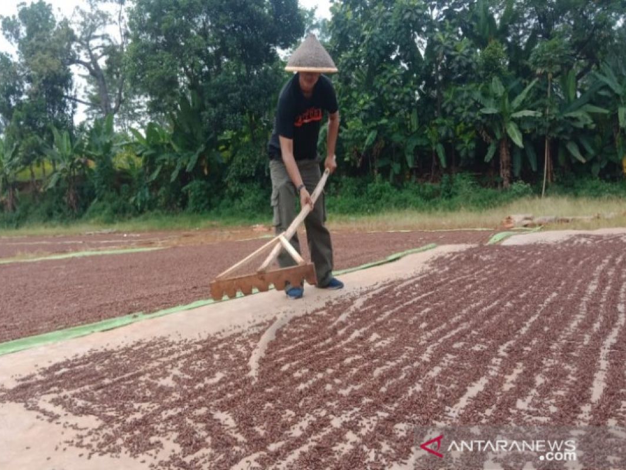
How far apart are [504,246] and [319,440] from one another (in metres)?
4.32

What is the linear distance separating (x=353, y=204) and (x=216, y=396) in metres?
11.9

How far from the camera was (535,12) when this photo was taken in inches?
496

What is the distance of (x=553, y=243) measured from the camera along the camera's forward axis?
18.7 feet

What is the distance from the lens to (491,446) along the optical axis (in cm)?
164

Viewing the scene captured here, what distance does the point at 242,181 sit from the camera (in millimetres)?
15282

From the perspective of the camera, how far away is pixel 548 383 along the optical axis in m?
2.04

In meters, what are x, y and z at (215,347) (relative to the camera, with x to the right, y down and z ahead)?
(-0.45, 0.52, 2.68)

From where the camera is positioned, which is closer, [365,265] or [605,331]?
[605,331]

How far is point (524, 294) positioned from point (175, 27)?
38.7 feet

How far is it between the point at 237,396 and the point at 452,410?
0.74 m

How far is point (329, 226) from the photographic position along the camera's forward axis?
11.5 meters

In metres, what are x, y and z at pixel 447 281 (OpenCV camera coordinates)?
(0.91, 0.31, 3.92)

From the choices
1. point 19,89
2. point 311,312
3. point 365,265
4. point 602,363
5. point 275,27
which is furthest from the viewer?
point 19,89

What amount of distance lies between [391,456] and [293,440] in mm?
300

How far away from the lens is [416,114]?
43.1 feet

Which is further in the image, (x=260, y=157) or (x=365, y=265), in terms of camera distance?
(x=260, y=157)

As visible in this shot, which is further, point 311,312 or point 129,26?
point 129,26

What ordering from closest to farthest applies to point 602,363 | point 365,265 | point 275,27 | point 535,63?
point 602,363 < point 365,265 < point 535,63 < point 275,27

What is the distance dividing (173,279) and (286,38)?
1118 cm

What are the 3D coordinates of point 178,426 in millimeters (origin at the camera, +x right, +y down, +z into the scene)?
(-432, 616, 1854)

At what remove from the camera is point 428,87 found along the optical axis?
1331 cm

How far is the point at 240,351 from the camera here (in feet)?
8.48
